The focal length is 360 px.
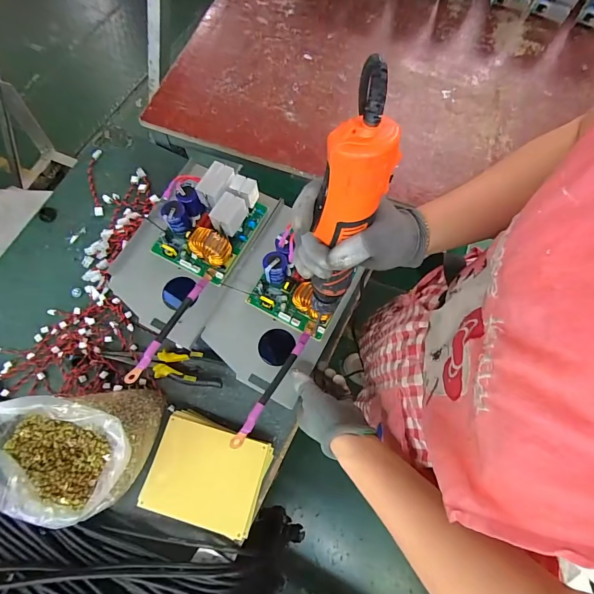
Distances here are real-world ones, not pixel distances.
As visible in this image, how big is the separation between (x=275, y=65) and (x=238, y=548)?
2.735ft

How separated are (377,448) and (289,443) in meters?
0.20

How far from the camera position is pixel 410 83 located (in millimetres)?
705

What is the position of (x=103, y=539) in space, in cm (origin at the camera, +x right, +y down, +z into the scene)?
(-26.2, 32.9, 49.3)

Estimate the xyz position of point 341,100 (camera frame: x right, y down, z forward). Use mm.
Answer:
(84, -369, 685)

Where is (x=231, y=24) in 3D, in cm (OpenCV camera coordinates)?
(-13.5, -55.7, 74.3)

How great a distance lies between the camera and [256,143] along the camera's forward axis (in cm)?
65.5

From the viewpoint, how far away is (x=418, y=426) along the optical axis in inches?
15.39

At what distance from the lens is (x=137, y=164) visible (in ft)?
2.32

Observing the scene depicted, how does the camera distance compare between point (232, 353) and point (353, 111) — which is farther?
point (353, 111)

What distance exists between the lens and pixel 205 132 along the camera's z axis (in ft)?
2.14

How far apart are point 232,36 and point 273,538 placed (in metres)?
0.98

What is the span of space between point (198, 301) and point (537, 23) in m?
0.90

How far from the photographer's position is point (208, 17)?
0.75 metres

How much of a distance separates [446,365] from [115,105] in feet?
6.27

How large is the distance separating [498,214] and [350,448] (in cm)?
28.2

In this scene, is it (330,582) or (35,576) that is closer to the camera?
(35,576)

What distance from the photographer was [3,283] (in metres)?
0.63

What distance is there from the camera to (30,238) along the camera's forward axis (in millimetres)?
646

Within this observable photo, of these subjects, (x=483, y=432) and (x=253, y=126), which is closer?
(x=483, y=432)

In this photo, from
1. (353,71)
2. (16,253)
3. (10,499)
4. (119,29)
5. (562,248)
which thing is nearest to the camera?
(562,248)

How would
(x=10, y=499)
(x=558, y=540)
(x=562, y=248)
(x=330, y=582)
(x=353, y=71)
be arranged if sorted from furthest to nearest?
(x=330, y=582) > (x=353, y=71) > (x=10, y=499) > (x=562, y=248) > (x=558, y=540)

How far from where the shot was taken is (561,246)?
0.20 m
